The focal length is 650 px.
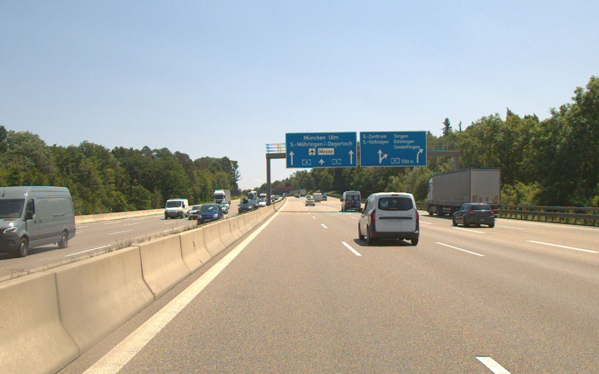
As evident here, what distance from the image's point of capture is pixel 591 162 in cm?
6071

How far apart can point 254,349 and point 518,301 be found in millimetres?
5004

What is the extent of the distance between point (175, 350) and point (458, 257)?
12.2m

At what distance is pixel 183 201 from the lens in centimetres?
7738

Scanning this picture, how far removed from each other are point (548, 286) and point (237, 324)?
6.41 meters

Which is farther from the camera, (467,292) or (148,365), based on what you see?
(467,292)

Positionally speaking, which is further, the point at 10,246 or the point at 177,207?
the point at 177,207

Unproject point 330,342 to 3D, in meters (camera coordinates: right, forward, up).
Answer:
(0.34, 7.00, -1.61)

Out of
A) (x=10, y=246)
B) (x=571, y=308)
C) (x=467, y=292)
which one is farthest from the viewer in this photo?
(x=10, y=246)

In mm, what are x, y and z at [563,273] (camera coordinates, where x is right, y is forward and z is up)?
(5543, 13529, -1744)

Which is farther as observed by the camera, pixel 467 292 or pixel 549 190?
pixel 549 190

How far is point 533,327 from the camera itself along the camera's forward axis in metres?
7.76

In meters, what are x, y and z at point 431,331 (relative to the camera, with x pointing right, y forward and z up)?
(1.55, 7.56, -1.62)

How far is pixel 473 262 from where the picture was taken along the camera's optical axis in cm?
1597

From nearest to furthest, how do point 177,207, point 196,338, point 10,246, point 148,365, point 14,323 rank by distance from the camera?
point 14,323, point 148,365, point 196,338, point 10,246, point 177,207

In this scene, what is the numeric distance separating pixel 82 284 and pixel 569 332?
559 cm

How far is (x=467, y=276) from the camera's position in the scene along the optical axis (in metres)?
13.1

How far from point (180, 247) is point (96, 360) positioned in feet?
22.9

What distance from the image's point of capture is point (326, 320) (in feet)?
26.8

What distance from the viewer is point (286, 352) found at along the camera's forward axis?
6572mm

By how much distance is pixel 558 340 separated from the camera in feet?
23.4

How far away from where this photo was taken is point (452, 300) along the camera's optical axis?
32.2 ft

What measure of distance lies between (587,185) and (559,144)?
490 cm
